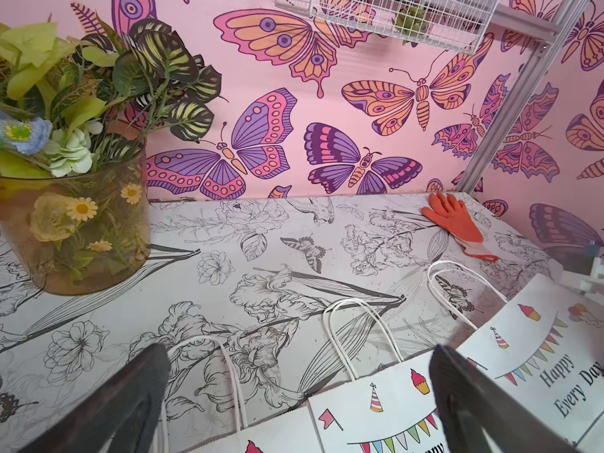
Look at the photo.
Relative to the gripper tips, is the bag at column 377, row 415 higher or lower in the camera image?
lower
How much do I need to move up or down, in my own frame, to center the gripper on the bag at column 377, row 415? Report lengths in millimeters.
down 236 mm
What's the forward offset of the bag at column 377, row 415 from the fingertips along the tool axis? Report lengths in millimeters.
105 mm
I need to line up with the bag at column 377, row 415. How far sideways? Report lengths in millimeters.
right 83 mm
